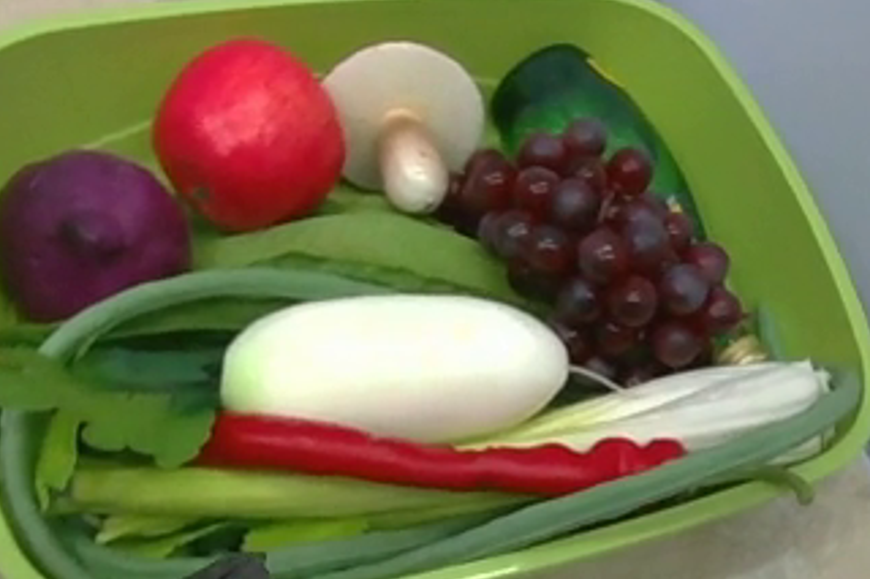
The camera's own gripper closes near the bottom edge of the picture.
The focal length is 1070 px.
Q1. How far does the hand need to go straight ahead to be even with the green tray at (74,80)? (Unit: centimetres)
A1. Approx. 32.4 centimetres.

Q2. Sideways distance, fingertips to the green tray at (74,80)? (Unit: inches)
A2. Around 8.6 inches to the left.

